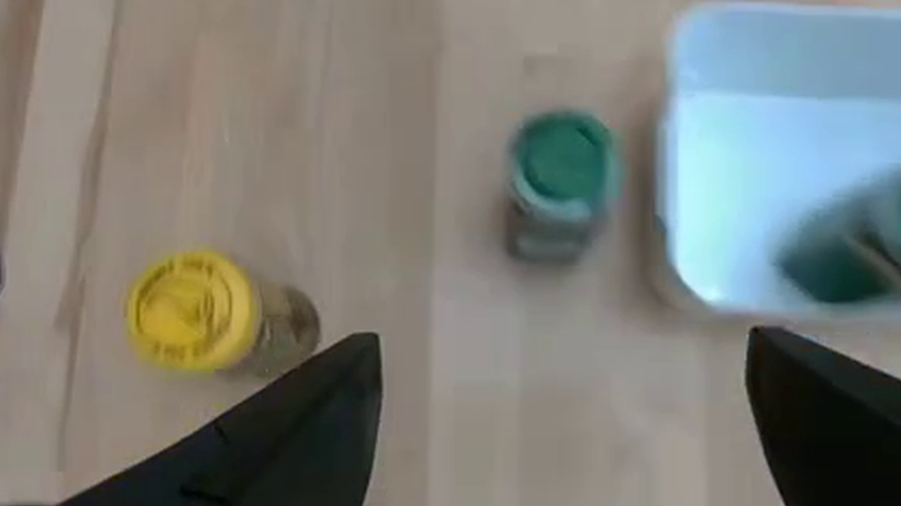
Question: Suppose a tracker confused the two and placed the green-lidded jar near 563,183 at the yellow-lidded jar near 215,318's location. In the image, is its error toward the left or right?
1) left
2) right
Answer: 1)

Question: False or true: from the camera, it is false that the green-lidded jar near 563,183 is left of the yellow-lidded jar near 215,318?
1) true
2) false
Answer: 1)

